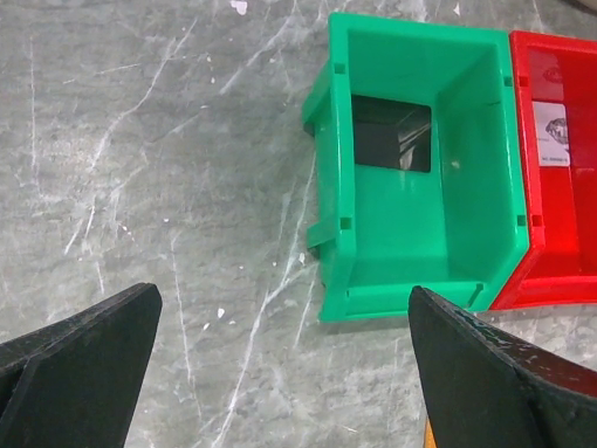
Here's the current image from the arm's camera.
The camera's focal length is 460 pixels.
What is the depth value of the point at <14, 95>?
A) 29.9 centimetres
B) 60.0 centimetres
A) 29.9 centimetres
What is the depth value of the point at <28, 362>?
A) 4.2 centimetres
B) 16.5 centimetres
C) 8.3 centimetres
C) 8.3 centimetres
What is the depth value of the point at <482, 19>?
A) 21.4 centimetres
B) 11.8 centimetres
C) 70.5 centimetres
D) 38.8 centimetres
D) 38.8 centimetres
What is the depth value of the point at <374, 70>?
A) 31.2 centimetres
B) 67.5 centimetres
A) 31.2 centimetres
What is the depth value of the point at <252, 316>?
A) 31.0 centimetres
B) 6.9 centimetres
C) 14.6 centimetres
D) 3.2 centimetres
A) 31.0 centimetres
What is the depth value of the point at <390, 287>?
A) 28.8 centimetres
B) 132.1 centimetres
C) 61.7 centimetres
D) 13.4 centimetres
A) 28.8 centimetres
